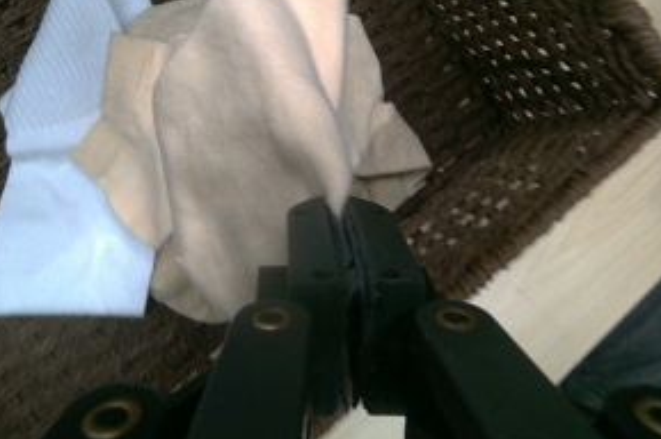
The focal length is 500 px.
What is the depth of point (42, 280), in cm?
24.2
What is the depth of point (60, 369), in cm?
25.4
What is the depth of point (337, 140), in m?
0.120
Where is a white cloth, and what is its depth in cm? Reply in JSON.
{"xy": [51, 259], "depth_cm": 24.4}
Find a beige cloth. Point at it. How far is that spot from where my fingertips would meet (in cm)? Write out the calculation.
Where the fingertips would meet: at (333, 236), depth ≈ 11.2 cm
Beige cloth: at (250, 124), depth ≈ 13.2 cm
Forward = object depth − fingertip depth = 13.2 − 11.2 = 2.0 cm
Right of the fingertips ≈ -2.0 cm
Down from the fingertips ≈ -2.9 cm
Straight-line distance = √(forward² + right² + down²) = √(2.0² + (-2.0)² + (-2.9)²) = 4.1 cm
